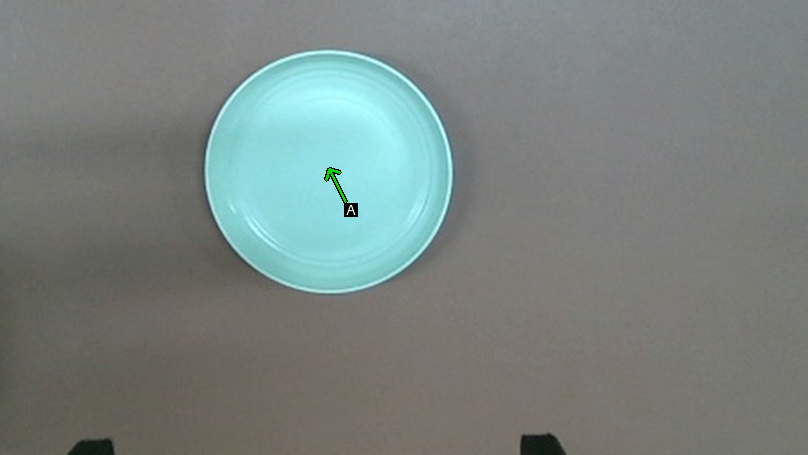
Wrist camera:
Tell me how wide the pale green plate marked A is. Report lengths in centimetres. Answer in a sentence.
It's about 20.1 centimetres across.
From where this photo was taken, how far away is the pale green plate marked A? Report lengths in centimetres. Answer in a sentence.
That's 56.5 centimetres.
